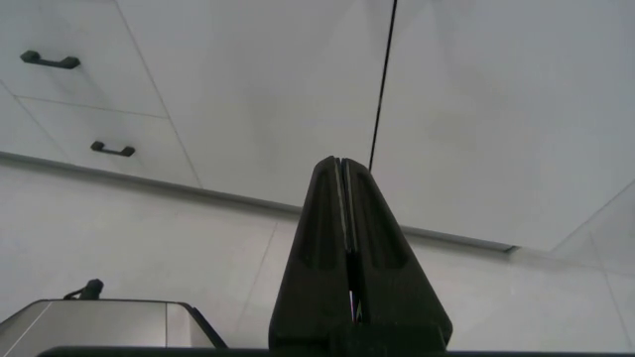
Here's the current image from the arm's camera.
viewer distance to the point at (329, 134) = 57.9 cm
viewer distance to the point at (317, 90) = 51.3 cm
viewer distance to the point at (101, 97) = 62.5 cm
